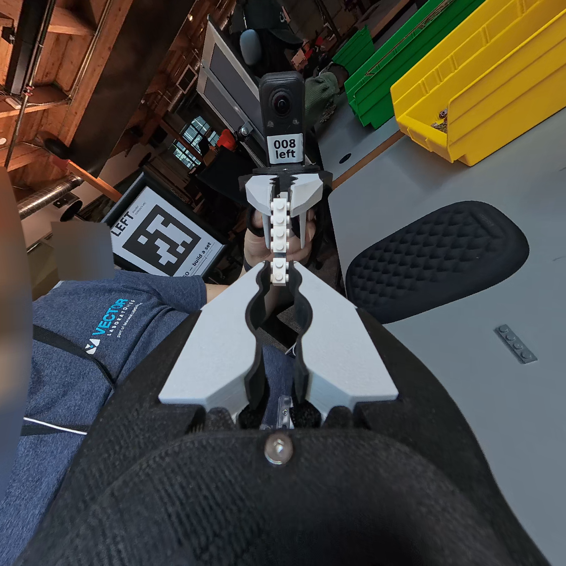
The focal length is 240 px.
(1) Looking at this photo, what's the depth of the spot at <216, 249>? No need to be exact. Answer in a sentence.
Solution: Measured from the camera, the spot at <216, 249> is 31 in away.
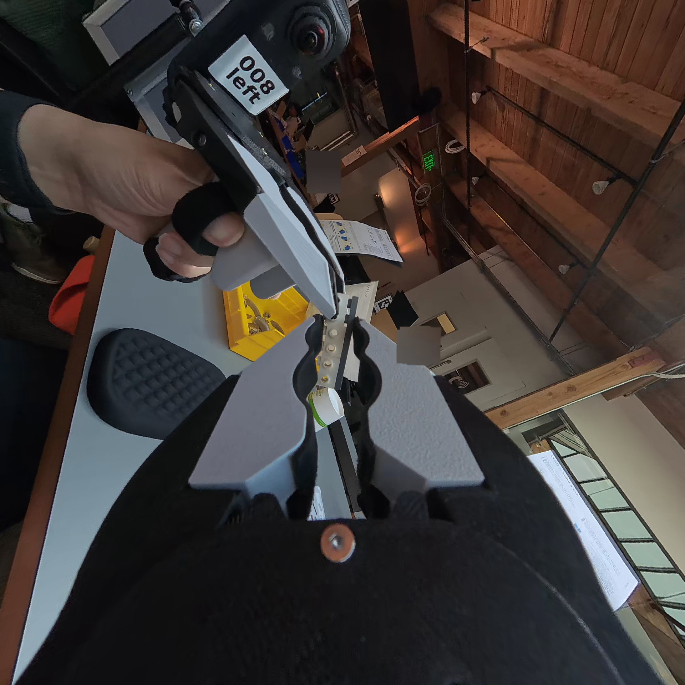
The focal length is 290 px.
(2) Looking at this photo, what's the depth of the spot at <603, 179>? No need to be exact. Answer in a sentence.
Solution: Measured from the camera, the spot at <603, 179> is 113 in away.
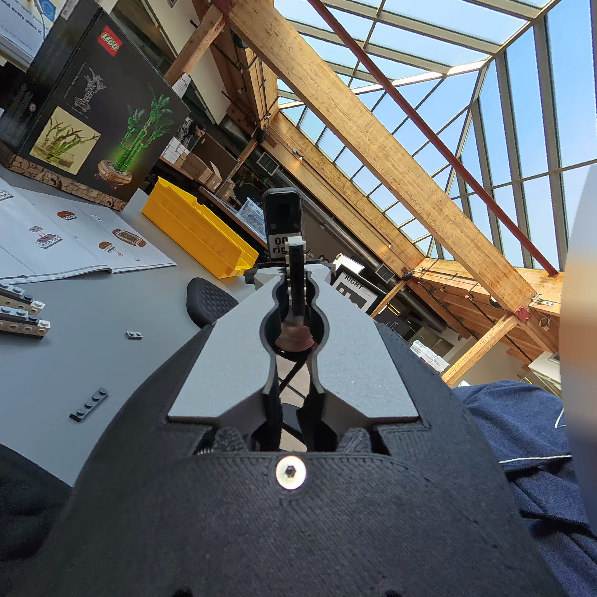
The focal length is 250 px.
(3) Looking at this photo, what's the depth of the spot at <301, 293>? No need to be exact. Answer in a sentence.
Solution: Measured from the camera, the spot at <301, 293> is 6 in away.
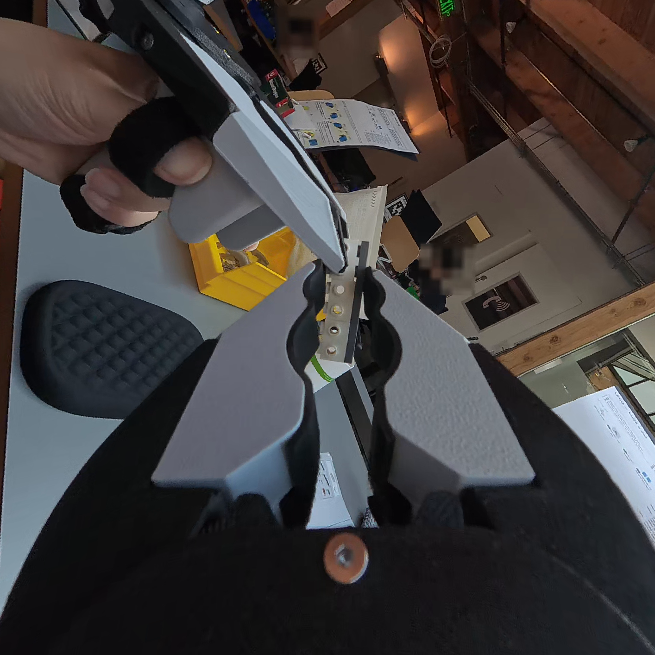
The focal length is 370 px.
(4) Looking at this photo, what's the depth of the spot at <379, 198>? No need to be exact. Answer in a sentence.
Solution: Measured from the camera, the spot at <379, 198> is 27 in away.
